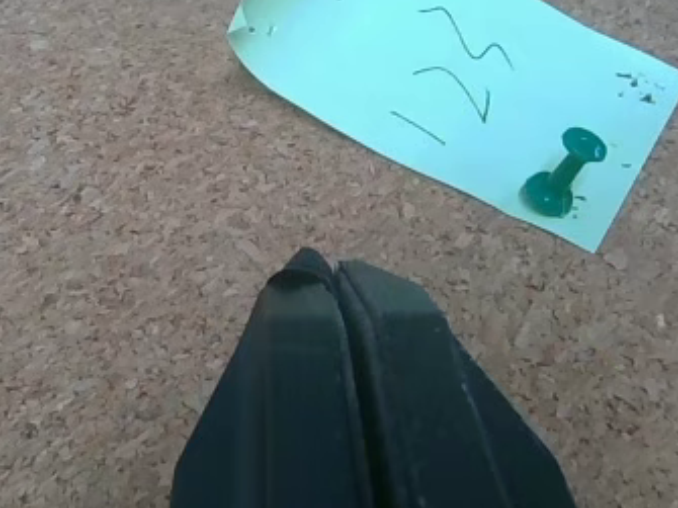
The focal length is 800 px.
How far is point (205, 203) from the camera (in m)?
0.122
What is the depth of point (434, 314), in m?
0.084
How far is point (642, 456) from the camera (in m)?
0.095
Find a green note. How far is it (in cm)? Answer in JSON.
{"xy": [395, 39], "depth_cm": 14.7}
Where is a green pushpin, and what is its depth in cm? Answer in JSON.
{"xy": [547, 191], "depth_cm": 12.4}
